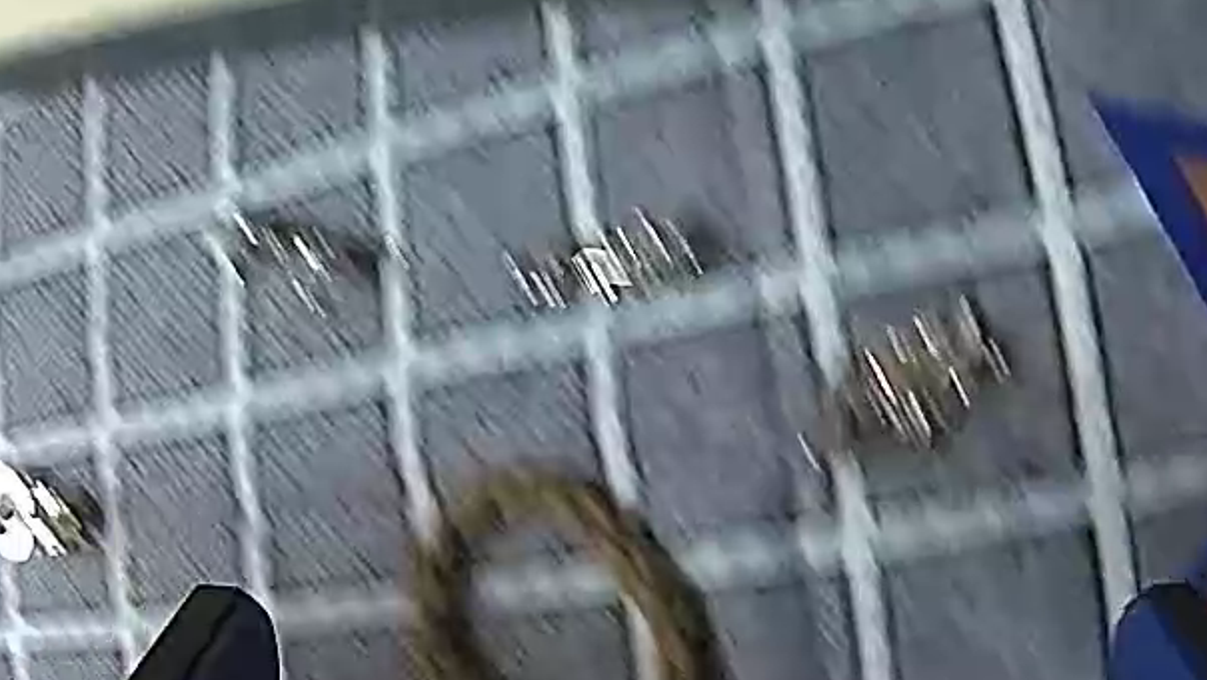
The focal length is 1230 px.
Q1. From the middle of the image, which direction, right or left, should a sideways sweep go so that it meets the silver clip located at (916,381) on its way to the border?
A1. Right

Q2. Would the silver clip have to move leftward in the picture to reach its centre?
A2. Yes

